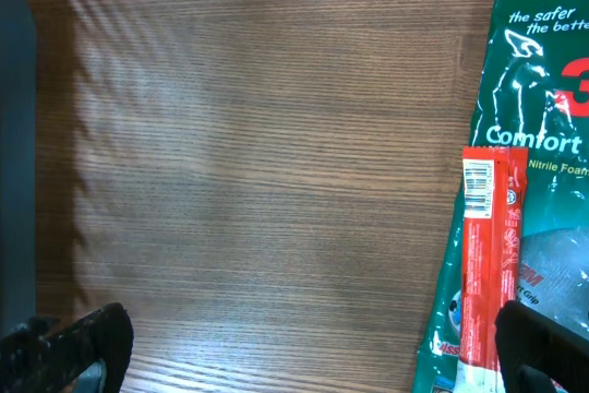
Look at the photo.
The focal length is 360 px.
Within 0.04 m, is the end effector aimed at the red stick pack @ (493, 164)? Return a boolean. False
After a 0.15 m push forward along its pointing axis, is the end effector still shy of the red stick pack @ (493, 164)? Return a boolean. False
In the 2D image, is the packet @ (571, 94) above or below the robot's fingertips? Above.
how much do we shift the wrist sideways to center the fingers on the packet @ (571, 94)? Right: 0.132 m.
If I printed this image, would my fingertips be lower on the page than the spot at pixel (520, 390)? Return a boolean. False.
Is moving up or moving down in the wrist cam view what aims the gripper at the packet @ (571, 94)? Up.
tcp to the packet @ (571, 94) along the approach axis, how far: About 0.115 m.
